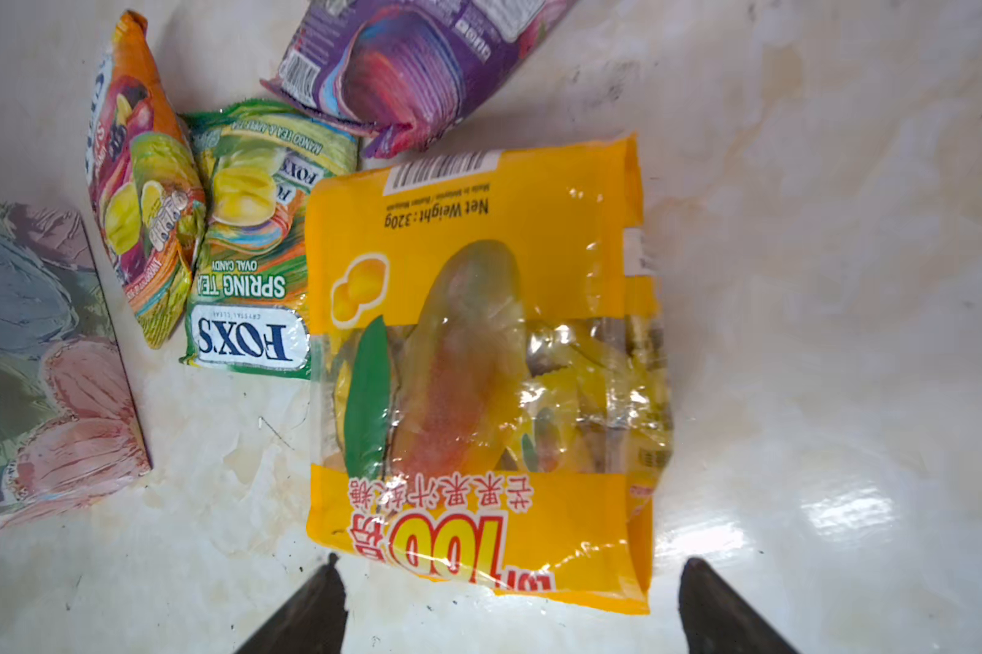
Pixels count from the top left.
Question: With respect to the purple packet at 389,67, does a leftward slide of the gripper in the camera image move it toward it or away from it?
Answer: Toward it.

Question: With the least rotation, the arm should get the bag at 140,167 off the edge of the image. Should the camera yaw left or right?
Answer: Right.

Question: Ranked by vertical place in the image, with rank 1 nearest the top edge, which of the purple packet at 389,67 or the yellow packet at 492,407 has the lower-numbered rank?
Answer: The purple packet.

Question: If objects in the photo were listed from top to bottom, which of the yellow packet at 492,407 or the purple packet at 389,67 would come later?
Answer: The yellow packet.

